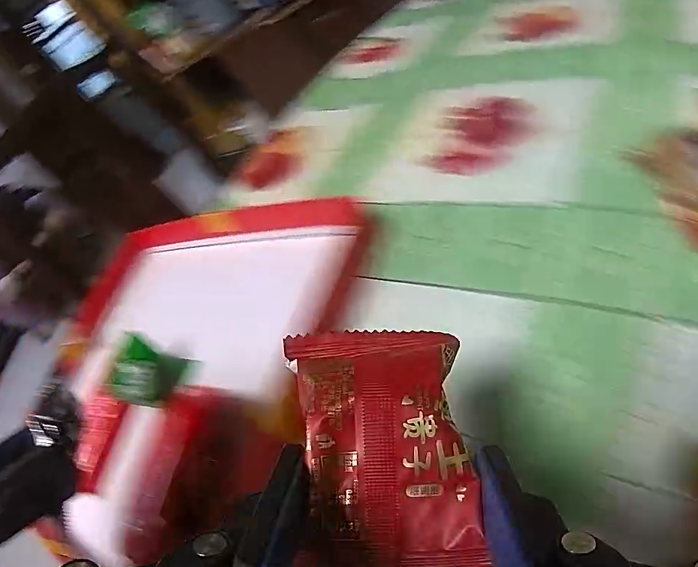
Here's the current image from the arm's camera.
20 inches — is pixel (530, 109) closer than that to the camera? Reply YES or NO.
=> YES
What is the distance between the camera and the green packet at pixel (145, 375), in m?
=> Roughly 0.250 meters.
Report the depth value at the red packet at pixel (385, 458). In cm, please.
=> 10.8 centimeters, roughly.
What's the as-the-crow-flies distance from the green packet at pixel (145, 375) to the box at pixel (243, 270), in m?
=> Straight line: 0.104 meters.
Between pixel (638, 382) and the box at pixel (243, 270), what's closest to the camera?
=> Pretty sure it's pixel (638, 382).
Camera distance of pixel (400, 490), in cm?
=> The depth is 10.2 centimeters.
